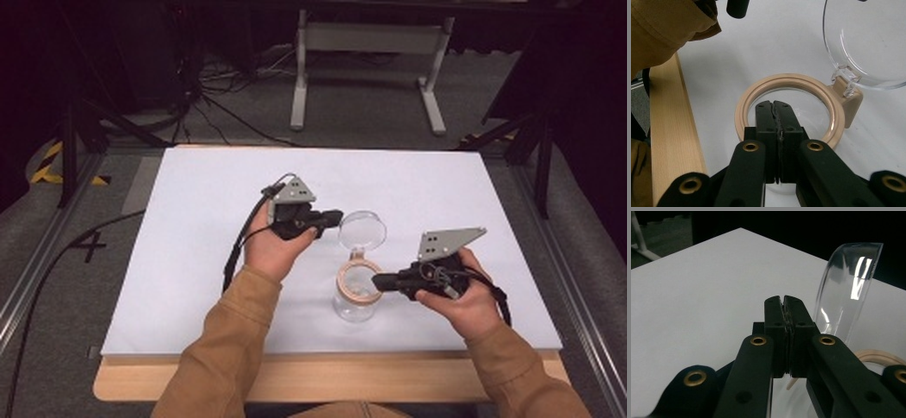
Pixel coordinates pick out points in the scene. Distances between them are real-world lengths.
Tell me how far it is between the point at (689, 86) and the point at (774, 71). 13.4 cm
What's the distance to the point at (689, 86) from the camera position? 28.4 cm
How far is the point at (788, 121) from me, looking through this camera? 8.6 cm
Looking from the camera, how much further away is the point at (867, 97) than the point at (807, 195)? 18.7 cm
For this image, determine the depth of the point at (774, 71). 29.3 cm
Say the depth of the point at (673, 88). 29.9 cm
